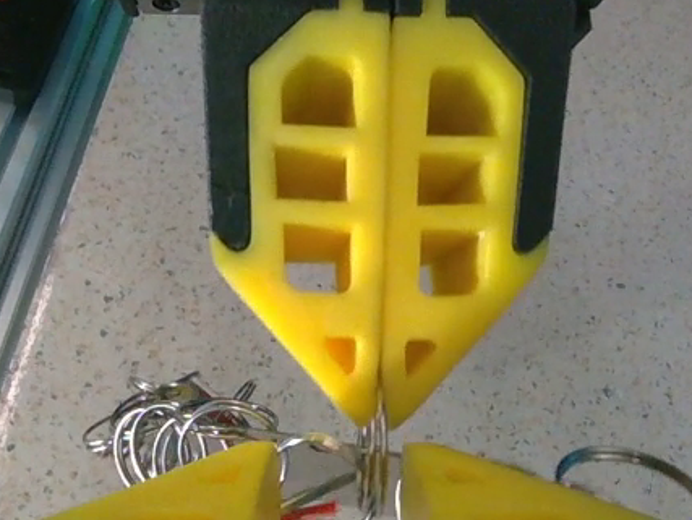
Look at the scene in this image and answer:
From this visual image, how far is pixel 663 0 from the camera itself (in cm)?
49.0

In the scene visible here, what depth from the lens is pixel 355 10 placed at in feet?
0.281

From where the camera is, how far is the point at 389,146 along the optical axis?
89 mm

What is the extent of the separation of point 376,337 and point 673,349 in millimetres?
301

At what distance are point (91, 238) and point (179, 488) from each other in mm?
253

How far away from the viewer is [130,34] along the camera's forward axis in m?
0.366

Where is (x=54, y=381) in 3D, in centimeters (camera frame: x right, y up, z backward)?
(-12.5, -5.2, -27.0)

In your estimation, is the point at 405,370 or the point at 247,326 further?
the point at 247,326

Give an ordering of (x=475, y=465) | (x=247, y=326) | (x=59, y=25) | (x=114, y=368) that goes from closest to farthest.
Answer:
(x=475, y=465), (x=114, y=368), (x=247, y=326), (x=59, y=25)

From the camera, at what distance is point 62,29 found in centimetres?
35.4

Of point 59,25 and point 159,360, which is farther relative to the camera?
point 59,25

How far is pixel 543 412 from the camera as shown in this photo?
0.309 metres

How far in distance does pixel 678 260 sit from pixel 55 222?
341 mm

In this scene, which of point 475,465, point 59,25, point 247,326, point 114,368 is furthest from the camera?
point 59,25

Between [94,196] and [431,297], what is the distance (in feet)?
0.859

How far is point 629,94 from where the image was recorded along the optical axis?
0.429m

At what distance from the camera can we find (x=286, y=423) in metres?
0.282

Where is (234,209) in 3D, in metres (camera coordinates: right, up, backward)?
(-0.016, 0.007, -0.089)

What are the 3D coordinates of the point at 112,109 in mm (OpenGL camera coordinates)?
(-127, 82, -340)

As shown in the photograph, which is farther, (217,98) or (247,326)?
(247,326)

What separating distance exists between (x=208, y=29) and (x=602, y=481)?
289 millimetres

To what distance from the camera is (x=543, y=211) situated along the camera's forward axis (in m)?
0.094
